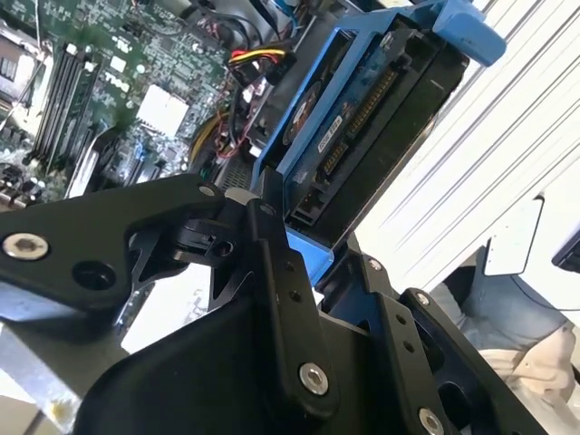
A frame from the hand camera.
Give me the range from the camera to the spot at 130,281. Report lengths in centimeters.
About 6.9 cm
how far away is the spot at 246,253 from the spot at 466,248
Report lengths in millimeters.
About 496 mm
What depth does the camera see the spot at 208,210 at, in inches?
About 4.0 in
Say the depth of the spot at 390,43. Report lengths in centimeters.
About 11.3 cm
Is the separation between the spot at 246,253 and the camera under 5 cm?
No
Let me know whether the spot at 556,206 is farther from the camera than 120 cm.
No
